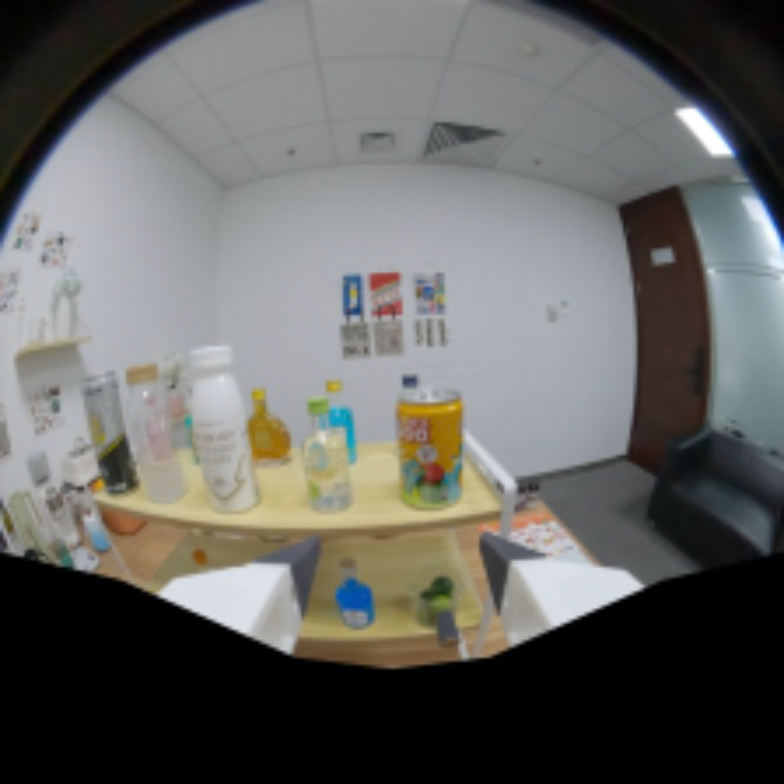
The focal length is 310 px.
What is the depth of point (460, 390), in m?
2.11
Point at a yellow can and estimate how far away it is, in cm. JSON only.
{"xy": [428, 421], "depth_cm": 22.7}
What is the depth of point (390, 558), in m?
0.41
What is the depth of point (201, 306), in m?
1.67
